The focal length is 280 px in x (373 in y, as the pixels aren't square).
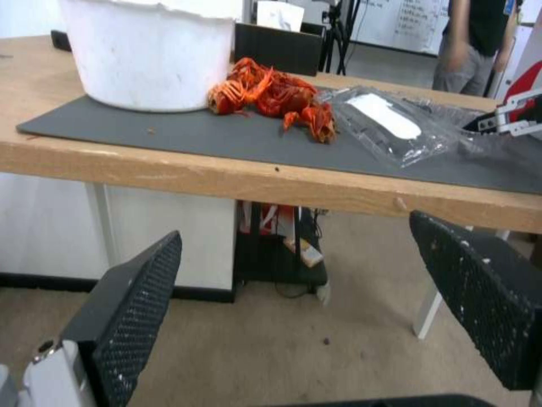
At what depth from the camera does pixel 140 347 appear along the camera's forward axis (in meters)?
0.084

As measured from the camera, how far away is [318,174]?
0.265 metres

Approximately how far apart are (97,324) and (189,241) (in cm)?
104.6

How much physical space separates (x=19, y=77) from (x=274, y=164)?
390 mm

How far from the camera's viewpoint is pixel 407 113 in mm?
366

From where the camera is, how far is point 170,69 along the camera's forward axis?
31.8 centimetres

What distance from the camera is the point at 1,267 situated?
112.0 cm

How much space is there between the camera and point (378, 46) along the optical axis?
2.533m

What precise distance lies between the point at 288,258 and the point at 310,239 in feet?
0.597

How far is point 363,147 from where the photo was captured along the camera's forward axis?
33.8 cm

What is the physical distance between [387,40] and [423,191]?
8.746 feet

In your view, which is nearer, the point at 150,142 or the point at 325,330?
the point at 150,142

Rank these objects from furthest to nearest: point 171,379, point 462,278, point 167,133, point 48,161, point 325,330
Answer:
point 325,330, point 171,379, point 167,133, point 48,161, point 462,278

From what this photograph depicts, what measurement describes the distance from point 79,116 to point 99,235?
2.528 feet

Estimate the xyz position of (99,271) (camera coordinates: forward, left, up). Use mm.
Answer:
(1132, 713, -206)

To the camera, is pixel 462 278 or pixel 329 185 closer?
pixel 462 278

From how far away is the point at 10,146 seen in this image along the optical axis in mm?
238

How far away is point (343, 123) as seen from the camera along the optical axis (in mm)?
364

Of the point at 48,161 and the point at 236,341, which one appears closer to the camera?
the point at 48,161

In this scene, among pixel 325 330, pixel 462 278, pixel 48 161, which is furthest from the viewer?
pixel 325 330

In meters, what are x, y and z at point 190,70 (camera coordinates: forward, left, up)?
(0.329, 0.097, 0.121)

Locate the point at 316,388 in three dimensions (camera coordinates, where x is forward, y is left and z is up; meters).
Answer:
(0.954, -0.159, -0.481)

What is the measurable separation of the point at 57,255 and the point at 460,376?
1.643 m
